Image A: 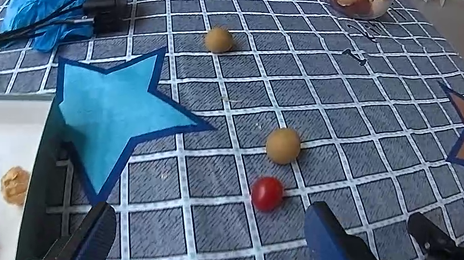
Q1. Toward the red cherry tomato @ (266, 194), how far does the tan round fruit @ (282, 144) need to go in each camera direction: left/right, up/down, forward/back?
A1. 1.5 centimetres to the left, then 3.1 centimetres down, then 2.1 centimetres back

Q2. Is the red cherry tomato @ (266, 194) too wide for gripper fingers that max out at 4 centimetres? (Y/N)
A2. N

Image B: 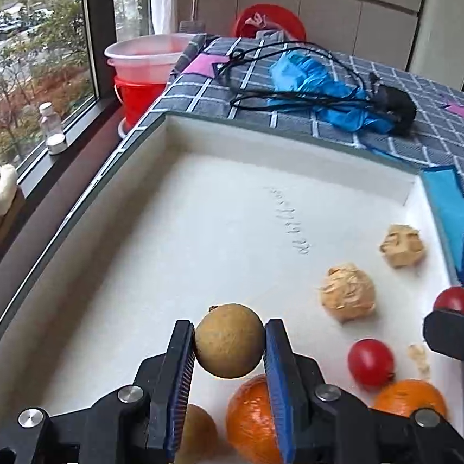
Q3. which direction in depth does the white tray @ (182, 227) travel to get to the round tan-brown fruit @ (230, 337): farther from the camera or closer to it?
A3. closer

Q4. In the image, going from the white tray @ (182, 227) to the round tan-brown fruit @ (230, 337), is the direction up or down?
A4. down

